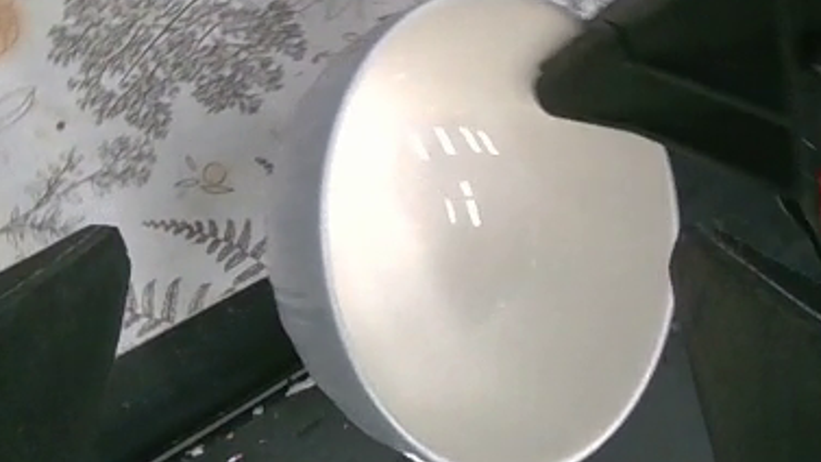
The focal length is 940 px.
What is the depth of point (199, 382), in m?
0.300
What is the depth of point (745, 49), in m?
0.215
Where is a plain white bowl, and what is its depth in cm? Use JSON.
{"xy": [473, 214], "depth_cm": 26.3}
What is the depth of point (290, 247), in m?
0.204
